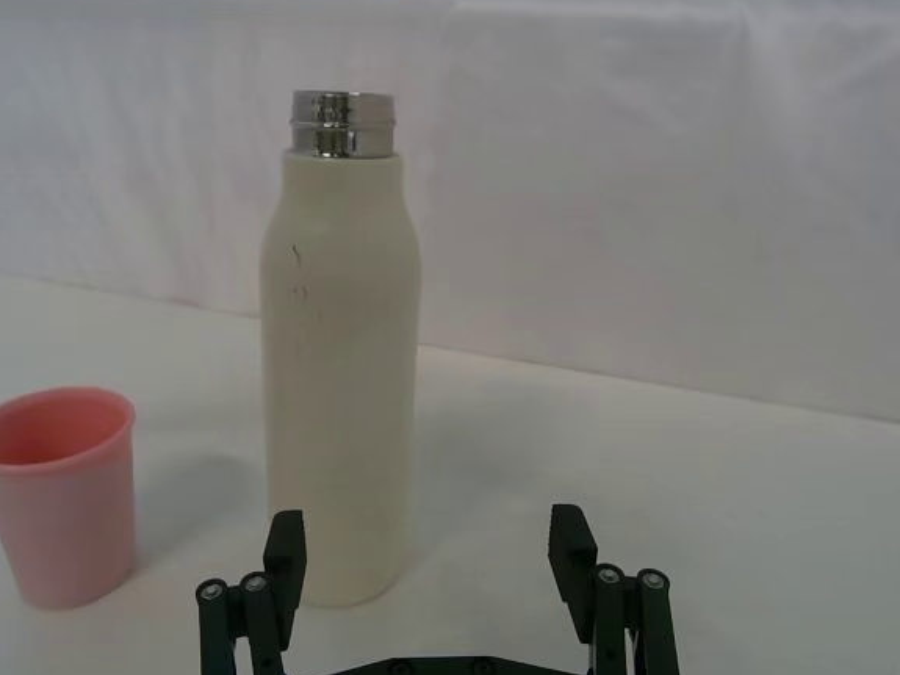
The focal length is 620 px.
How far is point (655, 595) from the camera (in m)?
0.143
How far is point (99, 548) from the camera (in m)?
0.278
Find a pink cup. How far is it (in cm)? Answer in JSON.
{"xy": [52, 490], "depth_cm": 25.0}
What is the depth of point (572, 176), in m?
0.473
